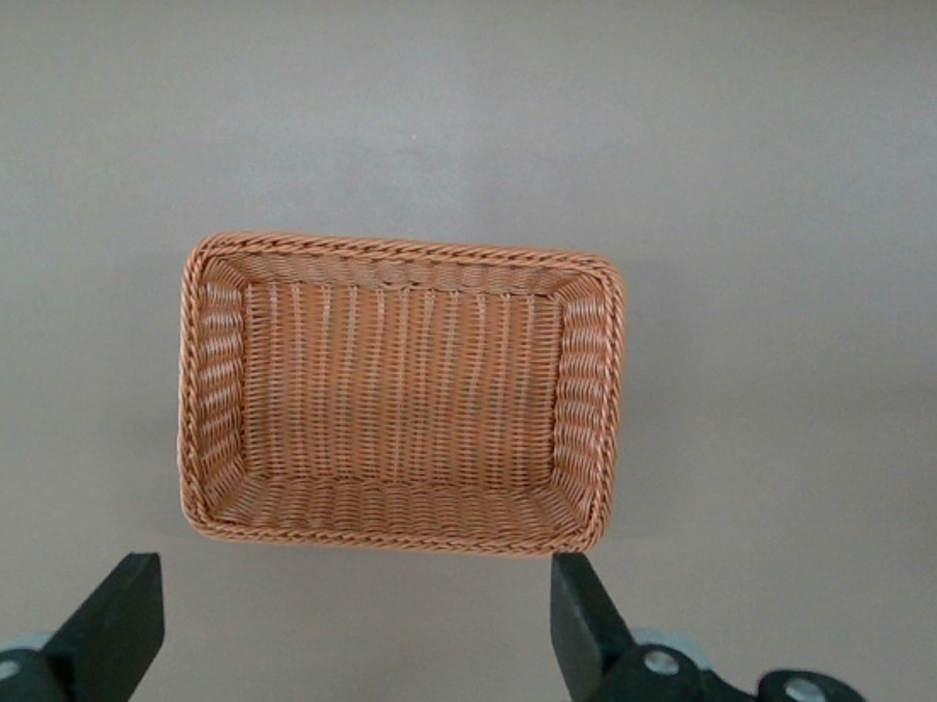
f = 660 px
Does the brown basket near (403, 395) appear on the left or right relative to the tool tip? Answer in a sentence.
I'm going with right.

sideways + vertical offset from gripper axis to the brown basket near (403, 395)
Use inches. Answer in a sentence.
Move the gripper 0.5 inches right and 1.5 inches down.

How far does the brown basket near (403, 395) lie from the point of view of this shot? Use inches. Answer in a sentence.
It's 22.4 inches away.

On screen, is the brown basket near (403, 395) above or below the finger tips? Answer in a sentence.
In the picture, the brown basket near (403, 395) is above the finger tips.

